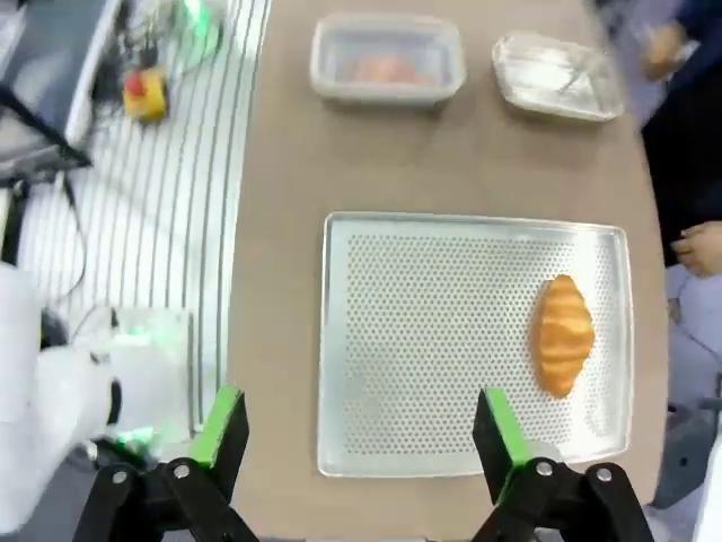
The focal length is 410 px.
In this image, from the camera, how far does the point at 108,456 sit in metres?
0.470

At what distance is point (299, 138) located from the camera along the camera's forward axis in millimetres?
504

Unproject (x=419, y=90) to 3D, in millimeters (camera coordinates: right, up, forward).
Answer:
(68, 227, 454)

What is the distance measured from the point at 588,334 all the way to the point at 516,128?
294mm

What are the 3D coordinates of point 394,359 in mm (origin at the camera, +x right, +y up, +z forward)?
(36, -91, 459)

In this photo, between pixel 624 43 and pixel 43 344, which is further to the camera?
pixel 624 43

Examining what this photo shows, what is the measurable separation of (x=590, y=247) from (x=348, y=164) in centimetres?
33.8

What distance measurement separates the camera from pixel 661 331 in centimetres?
47.1

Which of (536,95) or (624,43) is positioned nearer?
(536,95)

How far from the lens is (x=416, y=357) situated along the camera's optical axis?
46.0cm

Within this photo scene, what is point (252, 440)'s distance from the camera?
44.3 centimetres

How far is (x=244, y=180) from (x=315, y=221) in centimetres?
10.9

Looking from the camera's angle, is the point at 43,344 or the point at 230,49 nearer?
the point at 43,344

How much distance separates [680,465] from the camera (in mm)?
880

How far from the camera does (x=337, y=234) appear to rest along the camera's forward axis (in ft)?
1.578

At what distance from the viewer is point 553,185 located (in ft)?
1.645

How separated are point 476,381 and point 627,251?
0.279 m

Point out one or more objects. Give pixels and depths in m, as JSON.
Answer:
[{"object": "perforated tray", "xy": [429, 338], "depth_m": 0.464}]
